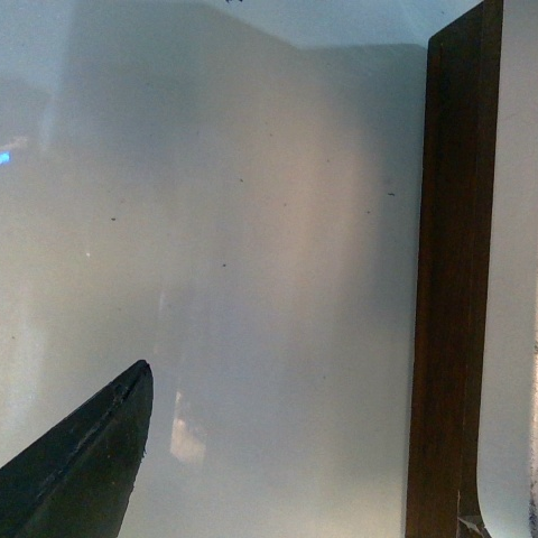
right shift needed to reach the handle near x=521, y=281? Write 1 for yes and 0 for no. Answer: 1
